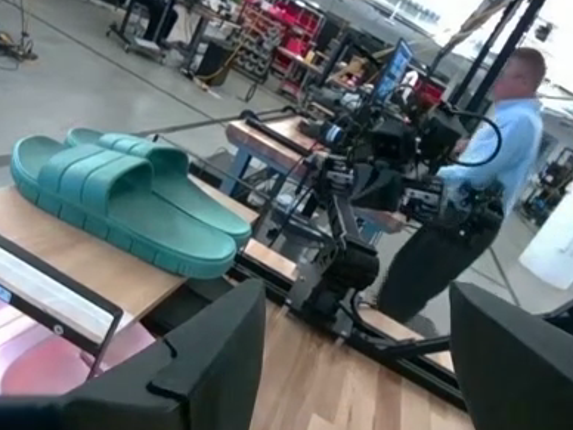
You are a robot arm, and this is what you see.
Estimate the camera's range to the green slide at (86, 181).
~46.5cm
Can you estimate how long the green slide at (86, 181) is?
~25.0cm
